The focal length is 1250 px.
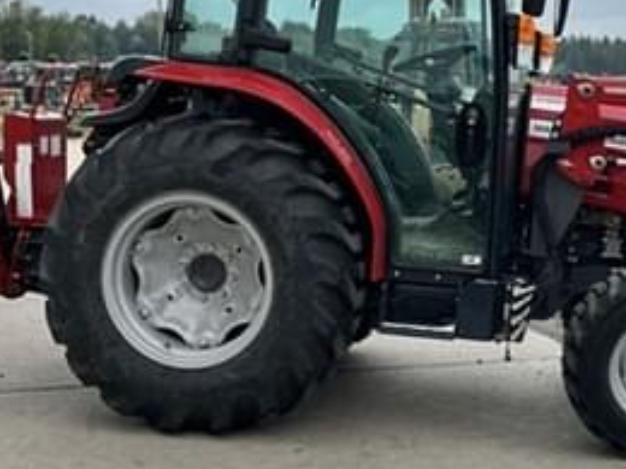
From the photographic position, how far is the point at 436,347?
22.5 feet

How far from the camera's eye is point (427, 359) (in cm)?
662

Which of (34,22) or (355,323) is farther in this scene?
(34,22)

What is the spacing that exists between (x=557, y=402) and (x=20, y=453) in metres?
2.38

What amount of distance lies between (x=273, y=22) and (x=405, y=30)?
0.55 meters

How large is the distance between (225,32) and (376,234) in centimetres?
108

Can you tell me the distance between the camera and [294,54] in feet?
17.2

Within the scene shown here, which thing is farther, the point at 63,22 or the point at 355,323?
the point at 63,22

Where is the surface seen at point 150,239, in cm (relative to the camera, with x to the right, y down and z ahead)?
(-67, 2, 534)

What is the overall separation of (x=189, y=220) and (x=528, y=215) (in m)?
1.42

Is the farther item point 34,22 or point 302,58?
point 34,22

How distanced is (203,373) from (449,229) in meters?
1.16

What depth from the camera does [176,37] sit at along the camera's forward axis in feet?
17.9

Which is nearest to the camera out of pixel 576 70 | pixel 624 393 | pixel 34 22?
pixel 624 393

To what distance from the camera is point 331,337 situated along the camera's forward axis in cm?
501

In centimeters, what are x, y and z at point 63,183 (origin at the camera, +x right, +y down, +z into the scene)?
(-111, -23, 584)

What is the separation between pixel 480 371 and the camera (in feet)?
20.9

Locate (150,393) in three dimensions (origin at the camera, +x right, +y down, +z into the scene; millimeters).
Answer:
(-645, 638, 5183)

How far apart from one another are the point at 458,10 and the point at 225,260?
1.42 meters

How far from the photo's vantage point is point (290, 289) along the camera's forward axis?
4999 millimetres

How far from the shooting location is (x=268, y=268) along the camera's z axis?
5.05m

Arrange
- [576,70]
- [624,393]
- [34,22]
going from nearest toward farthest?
[624,393] → [576,70] → [34,22]

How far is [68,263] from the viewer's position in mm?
5256
